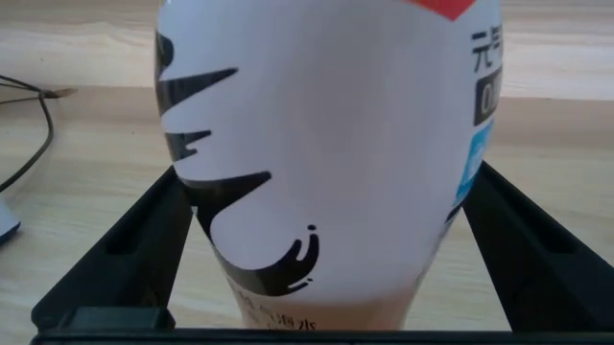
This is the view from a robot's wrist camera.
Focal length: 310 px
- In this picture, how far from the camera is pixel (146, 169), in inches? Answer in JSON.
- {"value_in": 13.0}
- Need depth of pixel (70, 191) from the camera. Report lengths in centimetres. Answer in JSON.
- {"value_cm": 30.8}
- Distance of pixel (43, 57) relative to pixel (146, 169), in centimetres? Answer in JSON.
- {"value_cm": 41.4}
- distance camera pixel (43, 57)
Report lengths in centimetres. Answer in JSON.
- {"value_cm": 55.3}
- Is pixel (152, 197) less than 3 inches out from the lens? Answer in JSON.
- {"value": false}
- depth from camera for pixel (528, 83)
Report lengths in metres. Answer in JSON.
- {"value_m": 0.413}
